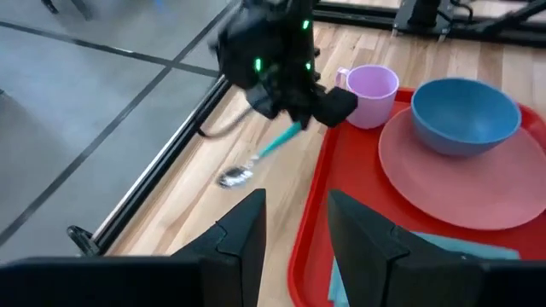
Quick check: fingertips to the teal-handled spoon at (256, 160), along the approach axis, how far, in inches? 15.1 inches
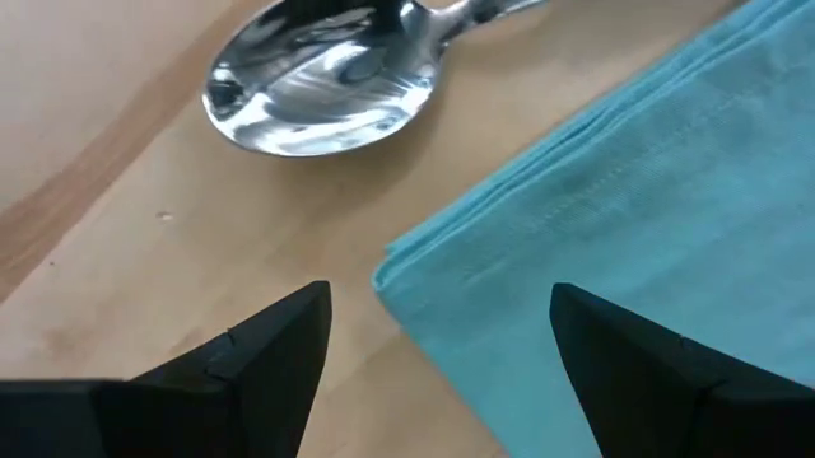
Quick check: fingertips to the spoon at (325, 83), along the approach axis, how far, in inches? 0.2 inches
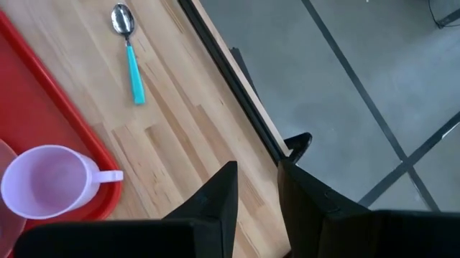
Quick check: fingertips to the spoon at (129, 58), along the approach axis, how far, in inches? 13.2 inches
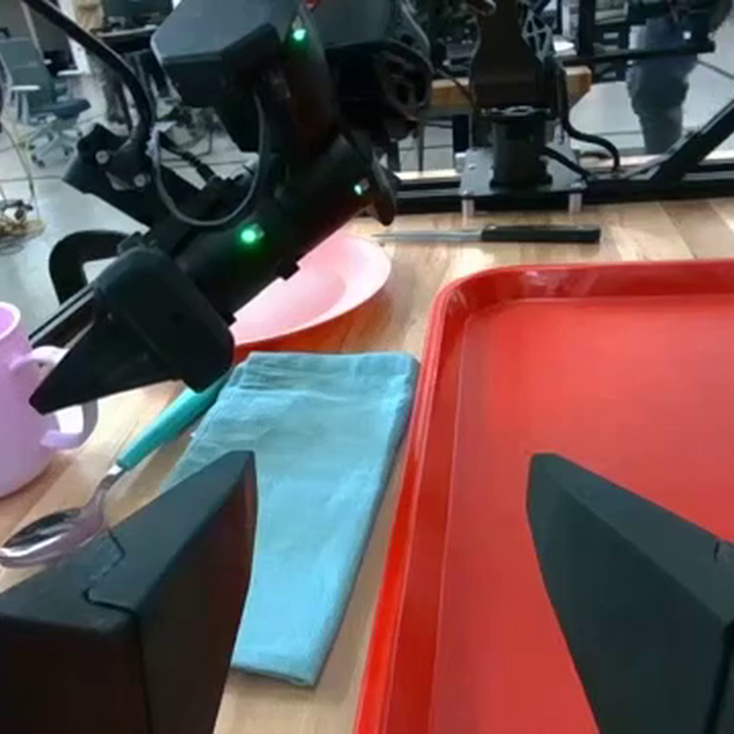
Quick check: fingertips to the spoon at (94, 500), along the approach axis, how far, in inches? 8.0 inches
